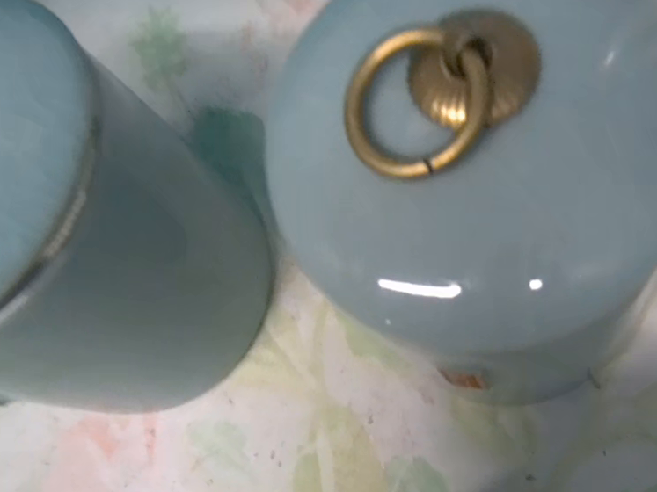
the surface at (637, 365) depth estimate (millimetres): 158
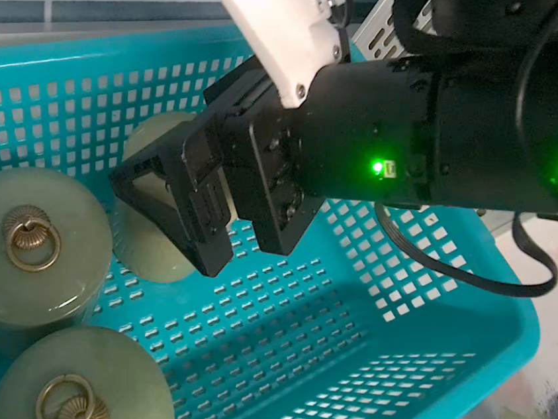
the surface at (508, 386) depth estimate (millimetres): 423
